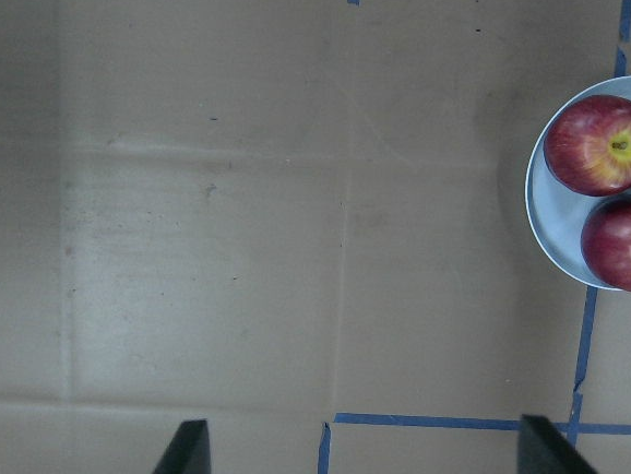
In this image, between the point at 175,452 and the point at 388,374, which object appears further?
the point at 388,374

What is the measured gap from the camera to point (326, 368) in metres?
0.469

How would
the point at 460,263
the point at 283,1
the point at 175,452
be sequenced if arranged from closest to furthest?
the point at 175,452
the point at 283,1
the point at 460,263

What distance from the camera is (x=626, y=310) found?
46.5 cm

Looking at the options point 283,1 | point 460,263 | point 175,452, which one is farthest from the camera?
point 460,263

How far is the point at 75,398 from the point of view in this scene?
46.7 centimetres

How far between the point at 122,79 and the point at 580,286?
0.446 metres

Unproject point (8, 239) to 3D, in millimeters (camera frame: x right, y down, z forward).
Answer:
(-271, 2, 450)

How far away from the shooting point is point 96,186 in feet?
1.463

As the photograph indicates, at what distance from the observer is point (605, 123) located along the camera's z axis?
0.374 m

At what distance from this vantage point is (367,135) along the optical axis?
1.456 ft

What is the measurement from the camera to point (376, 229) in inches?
17.86

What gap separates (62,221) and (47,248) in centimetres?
2.8

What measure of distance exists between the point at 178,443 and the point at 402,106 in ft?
1.214

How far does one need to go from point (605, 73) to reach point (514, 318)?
229 millimetres

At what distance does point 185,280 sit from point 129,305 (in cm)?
5.6

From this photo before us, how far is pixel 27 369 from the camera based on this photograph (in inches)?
18.24

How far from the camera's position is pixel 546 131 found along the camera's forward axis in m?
0.423

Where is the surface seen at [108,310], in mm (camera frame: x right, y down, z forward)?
(-187, 67, 459)

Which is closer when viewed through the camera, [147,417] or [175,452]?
[175,452]

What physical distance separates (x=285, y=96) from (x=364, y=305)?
0.647ft

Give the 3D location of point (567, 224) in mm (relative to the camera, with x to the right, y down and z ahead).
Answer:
(224, -11, 448)

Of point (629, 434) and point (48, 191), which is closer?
point (48, 191)
